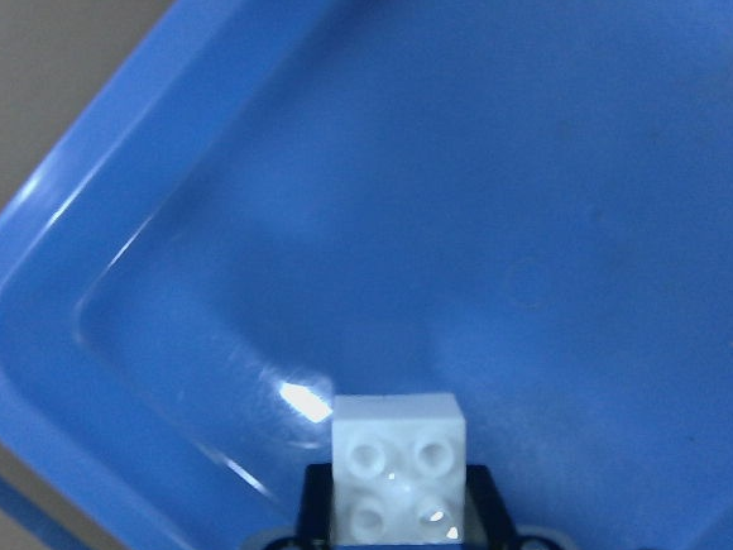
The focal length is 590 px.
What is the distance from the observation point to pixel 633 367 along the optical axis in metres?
0.204

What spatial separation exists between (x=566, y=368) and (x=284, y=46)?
0.462 feet

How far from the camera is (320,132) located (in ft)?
0.634

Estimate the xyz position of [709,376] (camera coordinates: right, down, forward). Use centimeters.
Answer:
(11.9, 3.5, 20.4)

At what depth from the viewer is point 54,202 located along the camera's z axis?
15.1 centimetres

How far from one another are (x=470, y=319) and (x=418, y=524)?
0.294ft

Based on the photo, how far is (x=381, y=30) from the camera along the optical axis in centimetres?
18.7

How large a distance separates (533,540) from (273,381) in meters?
0.112

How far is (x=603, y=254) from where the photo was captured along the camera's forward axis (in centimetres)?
19.8

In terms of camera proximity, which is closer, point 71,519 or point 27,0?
point 27,0

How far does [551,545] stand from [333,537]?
48mm

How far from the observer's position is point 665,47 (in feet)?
0.629

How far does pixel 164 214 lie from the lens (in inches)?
7.51

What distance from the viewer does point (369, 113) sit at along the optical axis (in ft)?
0.632

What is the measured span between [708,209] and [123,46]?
7.88 inches

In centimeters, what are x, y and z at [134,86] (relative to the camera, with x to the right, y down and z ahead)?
(-5.9, -4.8, 14.9)

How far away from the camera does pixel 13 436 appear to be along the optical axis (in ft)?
0.492

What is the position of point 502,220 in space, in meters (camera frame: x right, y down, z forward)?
(0.045, -0.018, 0.197)

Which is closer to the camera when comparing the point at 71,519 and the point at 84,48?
the point at 84,48

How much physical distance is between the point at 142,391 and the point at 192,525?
56 millimetres
